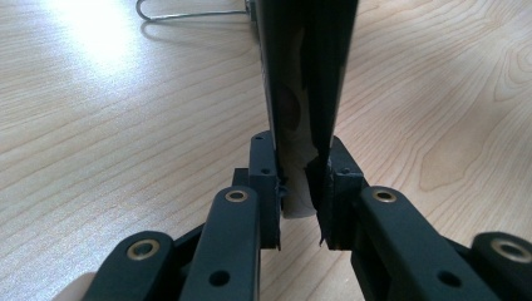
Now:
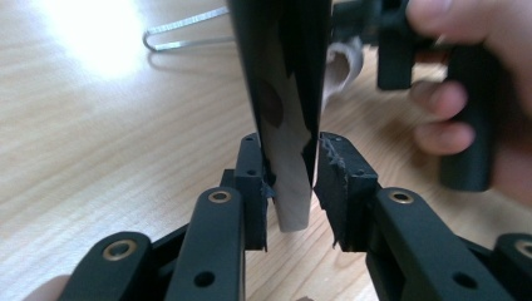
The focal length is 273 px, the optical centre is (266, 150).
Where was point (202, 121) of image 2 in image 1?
[200, 95]
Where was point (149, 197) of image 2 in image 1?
[133, 177]
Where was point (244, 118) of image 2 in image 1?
[246, 95]
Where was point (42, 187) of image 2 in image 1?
[0, 161]
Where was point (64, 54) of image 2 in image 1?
[43, 18]
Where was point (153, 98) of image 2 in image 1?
[144, 69]
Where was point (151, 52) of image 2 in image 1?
[145, 21]
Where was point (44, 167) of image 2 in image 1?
[6, 139]
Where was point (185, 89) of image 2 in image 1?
[181, 61]
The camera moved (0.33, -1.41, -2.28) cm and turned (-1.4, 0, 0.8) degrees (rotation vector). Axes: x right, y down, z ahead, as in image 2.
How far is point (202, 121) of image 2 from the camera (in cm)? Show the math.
In image 1: (200, 95)
Lens distortion: small
With the camera's turn undone = (200, 95) rotated by (1.4, 0, -0.8) degrees = (199, 89)
Disparity in y = 89 - 121 = -32 px
Pixels from centre = 89 - 150 = -61 px
Depth = (focal length * move down - pixels from centre * move ahead) / disparity = (273 * (-1.41) - (-61) * (-2.28)) / (-32) = (-384.93 - 139.08) / (-32) = -524.01 / (-32) = 16.4 cm
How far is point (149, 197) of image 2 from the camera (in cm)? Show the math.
In image 1: (133, 177)
Lens distortion: small
With the camera's turn undone = (133, 177) rotated by (1.4, 0, -0.8) degrees = (134, 172)
Disparity in y = 172 - 197 = -25 px
Pixels from centre = 172 - 150 = 22 px
Depth = (focal length * move down - pixels from centre * move ahead) / disparity = (273 * (-1.41) - 22 * (-2.28)) / (-25) = (-384.93 - (-50.16)) / (-25) = -334.77 / (-25) = 13.4 cm
